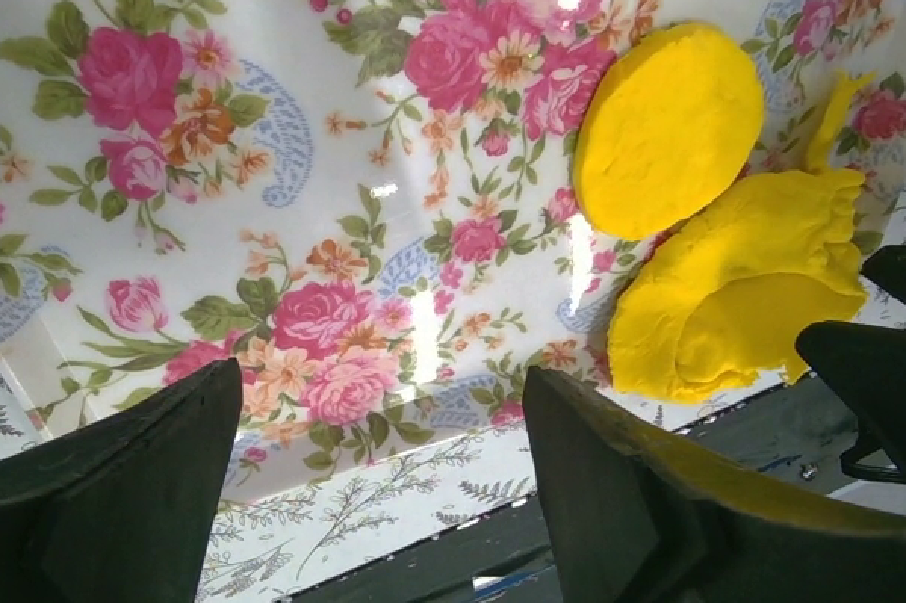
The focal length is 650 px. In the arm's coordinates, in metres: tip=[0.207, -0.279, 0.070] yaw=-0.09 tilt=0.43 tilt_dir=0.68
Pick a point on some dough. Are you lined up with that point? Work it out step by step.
Dough: pixel (735, 283)
Where the gripper would land: (322, 265)
Offset right in the image ~ 0.146 m
Offset up in the image ~ -0.023 m
Image right, in the arm's axes = (cos(yaw), sin(yaw)) = (cos(-0.09), sin(-0.09)) = (0.996, -0.090)
Image up, in the arm's axes = (-sin(yaw), cos(yaw)) = (0.090, 0.996)
Move = offset right * image right + offset up * image up = 0.146 * (0.996, -0.090) + (-0.023) * (0.090, 0.996) = (0.143, -0.036) m
Target = tip + move = (0.207, -0.279) + (0.143, -0.036) = (0.350, -0.315) m
Distance to move = sqrt(0.143**2 + (-0.036)**2) = 0.147 m
Lined up (within 0.02 m)? 0.147 >= 0.02, so no
